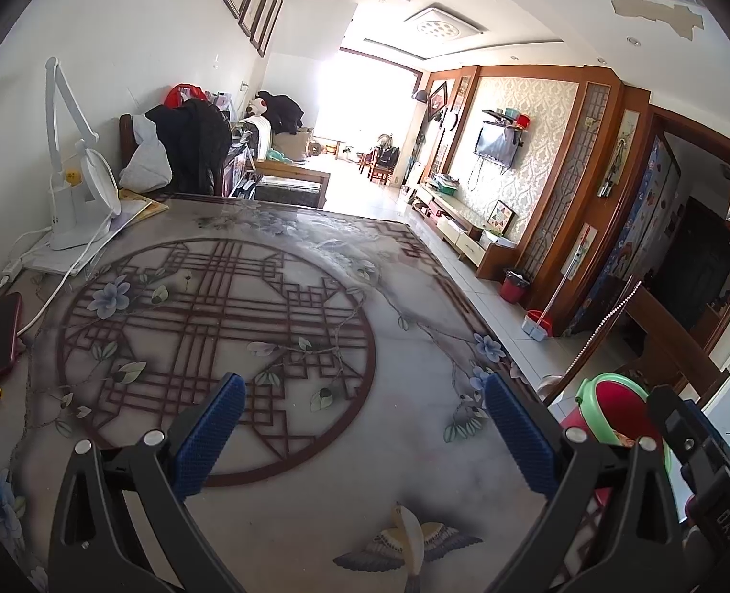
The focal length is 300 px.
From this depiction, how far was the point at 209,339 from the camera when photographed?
11.92 inches

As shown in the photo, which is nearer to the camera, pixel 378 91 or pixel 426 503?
pixel 426 503

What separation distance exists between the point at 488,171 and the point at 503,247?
1.164m

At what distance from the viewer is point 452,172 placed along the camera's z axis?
3795 millimetres

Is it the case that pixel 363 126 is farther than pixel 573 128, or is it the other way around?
pixel 363 126

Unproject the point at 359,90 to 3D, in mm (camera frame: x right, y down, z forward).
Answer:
(-95, -3475, 4092)

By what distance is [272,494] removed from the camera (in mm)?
190

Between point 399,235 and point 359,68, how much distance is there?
4778mm

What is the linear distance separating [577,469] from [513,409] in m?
0.037

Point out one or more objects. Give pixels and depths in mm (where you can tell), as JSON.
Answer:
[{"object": "white desk lamp", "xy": [73, 181]}, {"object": "patterned table", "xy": [282, 478], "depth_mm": 206}, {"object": "dark red phone", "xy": [0, 330]}]

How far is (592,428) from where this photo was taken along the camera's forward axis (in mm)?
272

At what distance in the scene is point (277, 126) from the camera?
2.751 meters

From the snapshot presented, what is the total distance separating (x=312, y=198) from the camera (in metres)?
1.995

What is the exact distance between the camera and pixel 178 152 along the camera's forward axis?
2.084ft

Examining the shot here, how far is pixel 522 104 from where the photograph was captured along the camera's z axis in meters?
2.449

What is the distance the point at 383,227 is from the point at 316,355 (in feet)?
1.650

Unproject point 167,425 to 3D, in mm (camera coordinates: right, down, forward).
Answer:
(-178, 117, 203)

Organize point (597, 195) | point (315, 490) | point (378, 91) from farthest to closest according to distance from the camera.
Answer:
point (378, 91) > point (597, 195) > point (315, 490)
